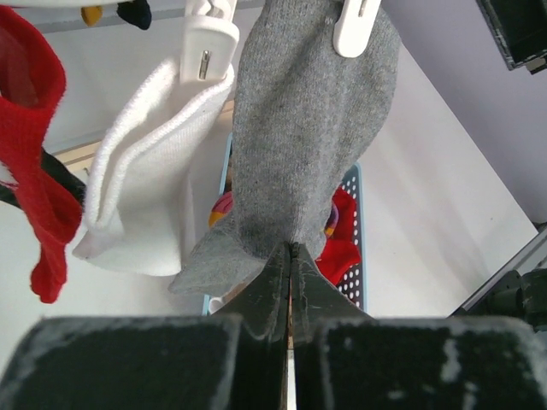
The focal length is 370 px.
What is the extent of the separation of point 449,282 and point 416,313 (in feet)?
0.33

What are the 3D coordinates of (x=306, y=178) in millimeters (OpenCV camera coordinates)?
(13, -11, 148)

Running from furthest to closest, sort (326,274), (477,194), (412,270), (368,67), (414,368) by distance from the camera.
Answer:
(477,194) → (412,270) → (326,274) → (368,67) → (414,368)

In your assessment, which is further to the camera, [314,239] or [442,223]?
[442,223]

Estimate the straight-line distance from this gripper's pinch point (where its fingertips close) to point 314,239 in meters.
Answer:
0.02

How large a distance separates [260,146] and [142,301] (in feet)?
1.29

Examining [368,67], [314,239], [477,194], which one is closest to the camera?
[368,67]

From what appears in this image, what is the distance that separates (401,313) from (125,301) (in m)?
0.41

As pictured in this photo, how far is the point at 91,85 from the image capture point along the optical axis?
575 mm

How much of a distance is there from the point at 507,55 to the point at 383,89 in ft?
0.34

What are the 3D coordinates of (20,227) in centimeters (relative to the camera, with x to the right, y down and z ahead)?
(-31.0, 2.8, 46.7)

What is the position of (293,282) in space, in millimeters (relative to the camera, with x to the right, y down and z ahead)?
(6, 22, 102)

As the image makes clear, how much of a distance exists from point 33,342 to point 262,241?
0.13 m

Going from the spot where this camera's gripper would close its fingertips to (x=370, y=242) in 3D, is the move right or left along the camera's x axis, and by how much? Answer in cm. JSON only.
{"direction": "right", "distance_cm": 16.0}

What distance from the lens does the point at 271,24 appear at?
0.425 ft

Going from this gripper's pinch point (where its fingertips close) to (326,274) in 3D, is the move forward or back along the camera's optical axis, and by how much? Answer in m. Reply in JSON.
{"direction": "forward", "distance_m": 0.315}

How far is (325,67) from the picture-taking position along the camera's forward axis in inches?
5.28

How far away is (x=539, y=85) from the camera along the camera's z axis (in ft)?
2.36

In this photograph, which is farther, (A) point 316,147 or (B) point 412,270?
(B) point 412,270

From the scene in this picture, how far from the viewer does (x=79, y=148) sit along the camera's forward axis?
52.6 cm

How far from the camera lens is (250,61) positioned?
5.30 inches

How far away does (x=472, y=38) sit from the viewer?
0.80m

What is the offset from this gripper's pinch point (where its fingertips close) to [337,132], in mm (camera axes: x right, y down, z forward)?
(19, -48, 1)

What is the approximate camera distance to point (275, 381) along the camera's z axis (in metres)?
0.06

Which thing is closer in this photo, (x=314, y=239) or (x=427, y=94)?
(x=314, y=239)

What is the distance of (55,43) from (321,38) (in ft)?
1.98

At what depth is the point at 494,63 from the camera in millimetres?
776
